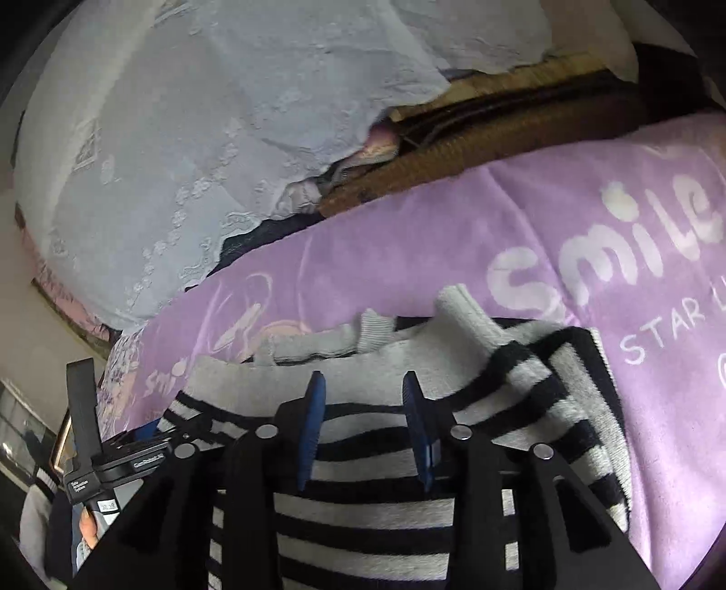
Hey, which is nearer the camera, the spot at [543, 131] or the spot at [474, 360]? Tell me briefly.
The spot at [474, 360], I think.
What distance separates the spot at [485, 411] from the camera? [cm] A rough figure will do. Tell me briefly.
The spot at [485, 411] sits about 13 cm away.
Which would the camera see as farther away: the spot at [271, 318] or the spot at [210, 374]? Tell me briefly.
The spot at [271, 318], it's more distant.
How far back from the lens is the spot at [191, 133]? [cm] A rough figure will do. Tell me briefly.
Looks like 39 cm.
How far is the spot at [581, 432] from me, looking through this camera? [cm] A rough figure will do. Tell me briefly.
8 cm or so.
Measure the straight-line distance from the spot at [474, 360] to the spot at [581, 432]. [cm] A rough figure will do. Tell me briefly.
Looks like 7 cm.
